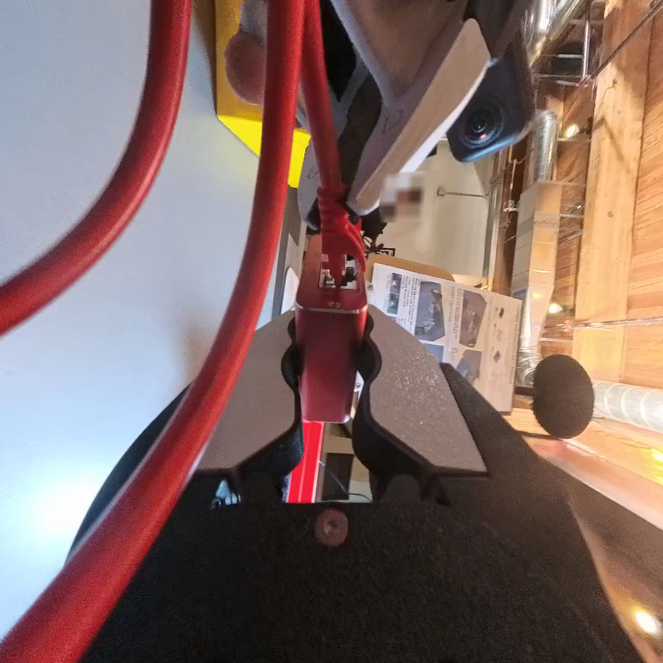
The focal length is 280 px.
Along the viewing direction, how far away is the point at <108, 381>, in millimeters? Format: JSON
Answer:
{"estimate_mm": 162}
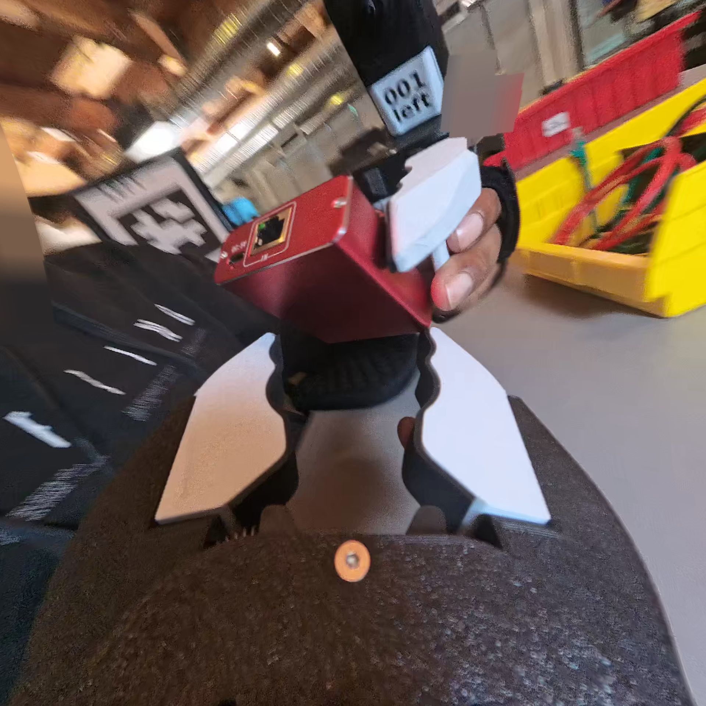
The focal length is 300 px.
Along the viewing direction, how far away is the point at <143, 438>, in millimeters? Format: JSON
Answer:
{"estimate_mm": 228}
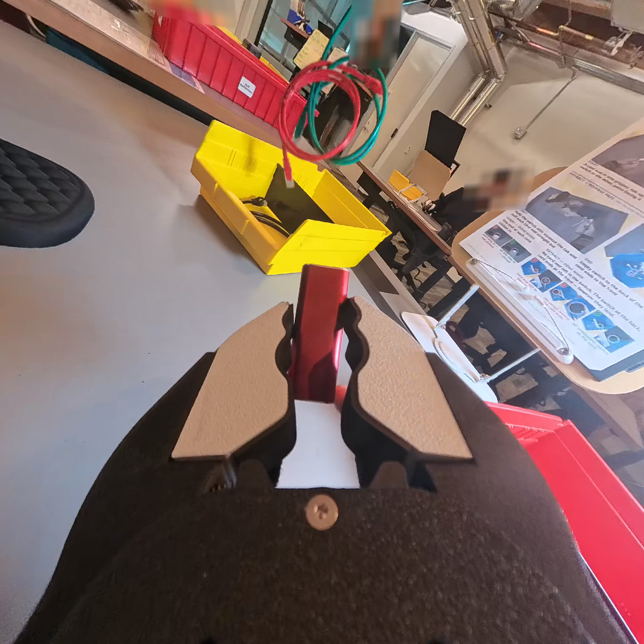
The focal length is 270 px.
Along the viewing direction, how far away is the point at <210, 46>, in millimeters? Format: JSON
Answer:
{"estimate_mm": 631}
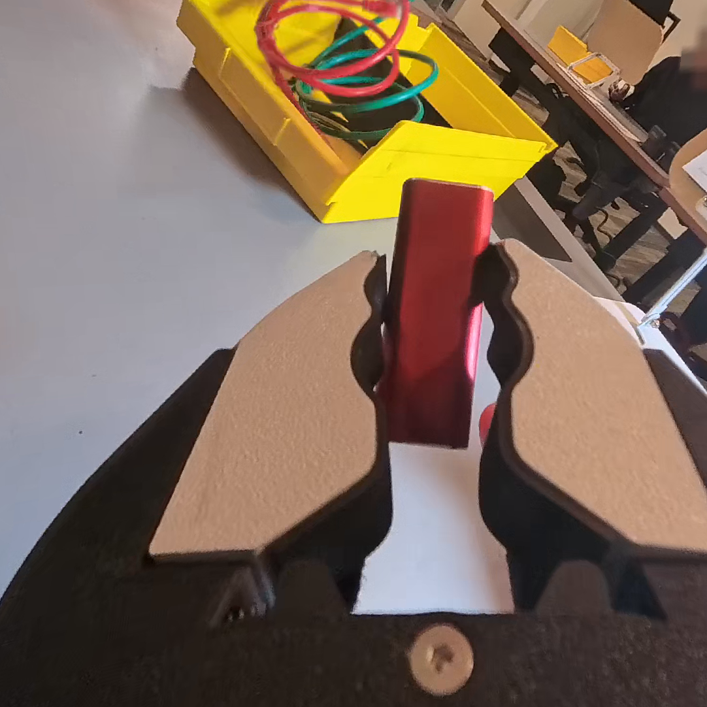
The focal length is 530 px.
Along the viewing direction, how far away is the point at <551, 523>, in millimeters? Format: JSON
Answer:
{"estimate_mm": 67}
